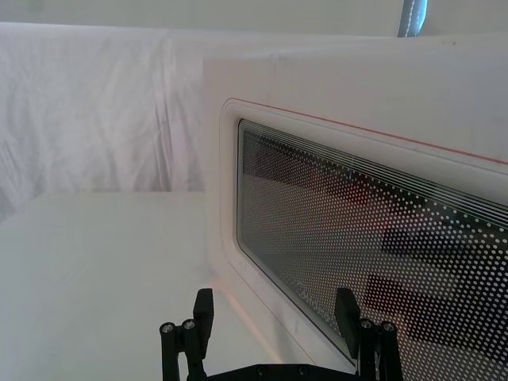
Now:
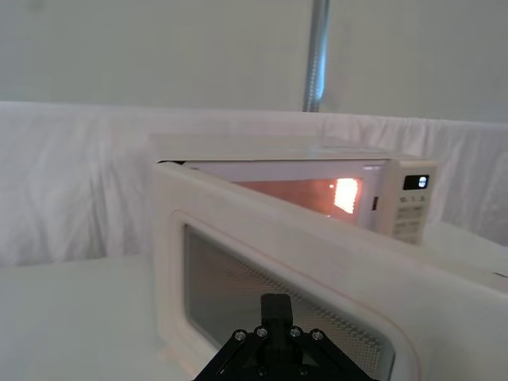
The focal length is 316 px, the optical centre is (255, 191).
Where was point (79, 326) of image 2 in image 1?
[134, 248]
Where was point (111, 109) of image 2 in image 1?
[176, 31]
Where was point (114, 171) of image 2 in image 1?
[179, 101]
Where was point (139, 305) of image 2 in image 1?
[195, 236]
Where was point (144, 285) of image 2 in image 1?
[202, 218]
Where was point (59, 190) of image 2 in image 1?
[127, 120]
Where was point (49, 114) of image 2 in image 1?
[115, 38]
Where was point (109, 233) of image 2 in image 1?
[174, 169]
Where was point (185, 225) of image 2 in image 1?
[239, 120]
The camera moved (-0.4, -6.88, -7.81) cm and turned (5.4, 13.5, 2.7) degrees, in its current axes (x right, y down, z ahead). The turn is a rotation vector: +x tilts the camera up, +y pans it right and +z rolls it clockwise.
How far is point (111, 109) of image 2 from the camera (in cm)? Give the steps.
In image 1: (176, 31)
Lens distortion: small
With the camera's turn undone = (176, 31) rotated by (-5.4, -13.5, -2.7) degrees = (88, 60)
Parallax in y = 60 - 109 = -49 px
Pixels from centre = 60 - 191 = -131 px
Depth = (focal length * move down - pixels from centre * move ahead) / parallax = (316 * (-6.88) - (-131) * (-7.81)) / (-49) = (-2174.08 - 1023.11) / (-49) = -3197.19 / (-49) = 65.2 cm
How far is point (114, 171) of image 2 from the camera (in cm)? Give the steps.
In image 1: (179, 101)
Lens distortion: small
With the camera's turn undone = (179, 101) rotated by (-5.4, -13.5, -2.7) degrees = (93, 132)
Parallax in y = 132 - 171 = -39 px
Pixels from centre = 132 - 191 = -59 px
Depth = (focal length * move down - pixels from centre * move ahead) / parallax = (316 * (-6.88) - (-59) * (-7.81)) / (-39) = (-2174.08 - 460.79) / (-39) = -2634.87 / (-39) = 67.6 cm
